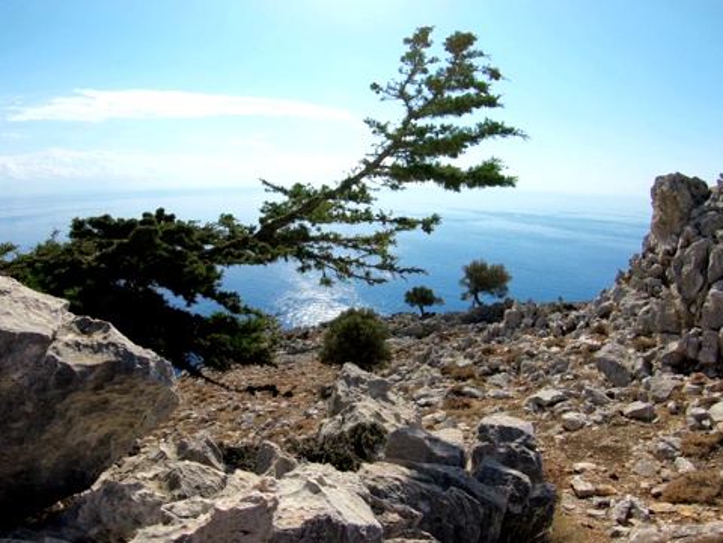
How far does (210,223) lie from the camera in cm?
1535

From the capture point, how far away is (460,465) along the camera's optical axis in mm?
8655

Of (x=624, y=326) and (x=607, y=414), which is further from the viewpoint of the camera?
(x=624, y=326)

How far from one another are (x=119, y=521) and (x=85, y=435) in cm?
83

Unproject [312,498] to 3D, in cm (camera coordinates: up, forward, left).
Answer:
(-188, 499, 41)

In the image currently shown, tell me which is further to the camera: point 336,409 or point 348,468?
point 336,409

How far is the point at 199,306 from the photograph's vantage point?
13628 mm

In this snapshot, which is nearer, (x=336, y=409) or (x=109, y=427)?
(x=109, y=427)

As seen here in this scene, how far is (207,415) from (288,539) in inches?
551

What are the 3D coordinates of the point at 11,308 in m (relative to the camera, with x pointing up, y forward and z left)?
(-0.32, 5.00, 3.00)

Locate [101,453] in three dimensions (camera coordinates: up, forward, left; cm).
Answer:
(-178, 577, 254)

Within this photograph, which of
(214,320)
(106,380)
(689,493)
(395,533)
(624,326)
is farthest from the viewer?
(624,326)

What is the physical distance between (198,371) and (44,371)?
694 centimetres

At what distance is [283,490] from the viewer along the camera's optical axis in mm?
5156

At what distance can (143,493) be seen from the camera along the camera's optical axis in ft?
18.2

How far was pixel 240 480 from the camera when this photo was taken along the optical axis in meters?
6.71

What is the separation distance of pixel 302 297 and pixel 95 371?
70736 millimetres

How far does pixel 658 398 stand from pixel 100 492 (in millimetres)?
13154

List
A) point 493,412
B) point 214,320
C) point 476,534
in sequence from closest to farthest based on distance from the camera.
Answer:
point 476,534, point 214,320, point 493,412

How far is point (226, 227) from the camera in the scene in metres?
15.3

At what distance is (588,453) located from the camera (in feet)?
40.9

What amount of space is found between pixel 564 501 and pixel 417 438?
3.55 m

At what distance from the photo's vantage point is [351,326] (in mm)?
24879
